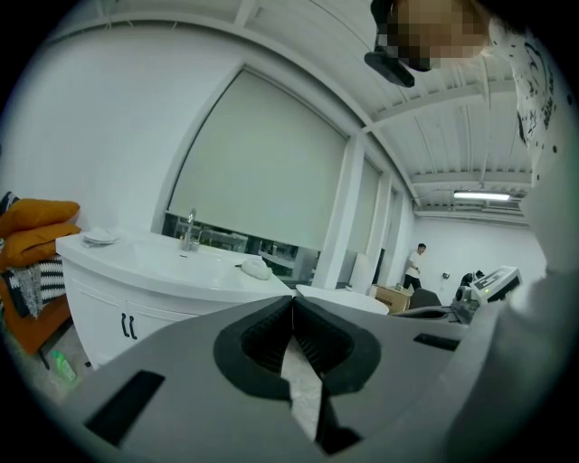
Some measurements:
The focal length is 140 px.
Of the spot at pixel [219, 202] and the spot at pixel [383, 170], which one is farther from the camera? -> spot at pixel [383, 170]
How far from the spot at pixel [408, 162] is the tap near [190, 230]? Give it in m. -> 3.30
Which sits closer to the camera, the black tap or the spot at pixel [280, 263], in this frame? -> can't see any black tap
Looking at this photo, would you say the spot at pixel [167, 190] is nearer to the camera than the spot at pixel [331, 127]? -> yes
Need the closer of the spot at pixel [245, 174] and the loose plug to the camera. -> can't see any loose plug
